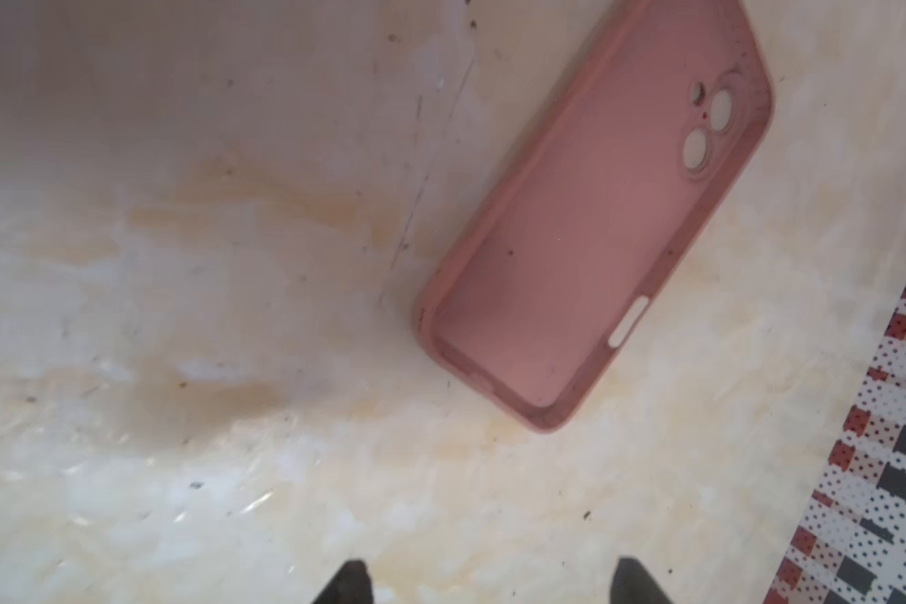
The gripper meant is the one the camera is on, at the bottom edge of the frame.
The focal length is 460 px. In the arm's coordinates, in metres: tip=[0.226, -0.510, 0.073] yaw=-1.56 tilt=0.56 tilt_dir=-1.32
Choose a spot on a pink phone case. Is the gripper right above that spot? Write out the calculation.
Pink phone case: at (582, 231)
Going straight down, the gripper lands at: (381, 440)
Error right in the picture ~ 0.074 m
Error up in the picture ~ 0.055 m
Picture right, in the arm's axes = (cos(yaw), sin(yaw)) = (cos(-1.56), sin(-1.56)) = (0.011, -1.000)
Picture up, in the arm's axes = (-sin(yaw), cos(yaw)) = (1.000, 0.011)
Move = error right * picture right + error up * picture up = 0.074 * (0.011, -1.000) + 0.055 * (1.000, 0.011) = (0.056, -0.073) m
Goal = tip + move = (0.226, -0.510) + (0.056, -0.073) = (0.282, -0.583) m
Length of the move = sqrt(0.056**2 + (-0.073)**2) = 0.092 m
Lined up (within 0.02 m)? 0.092 >= 0.02, so no
